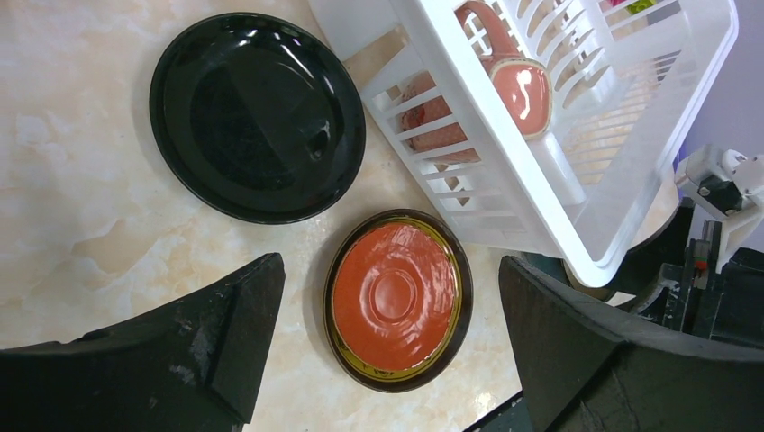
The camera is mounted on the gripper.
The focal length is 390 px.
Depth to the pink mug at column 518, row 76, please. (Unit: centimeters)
approximately 23.4 cm
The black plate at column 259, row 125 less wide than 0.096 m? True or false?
false
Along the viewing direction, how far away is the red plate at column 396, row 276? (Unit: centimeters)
approximately 32.1 cm
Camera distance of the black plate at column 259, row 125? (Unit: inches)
approximately 10.9 in
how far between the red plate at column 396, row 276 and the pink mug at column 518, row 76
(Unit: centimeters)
approximately 17.6 cm
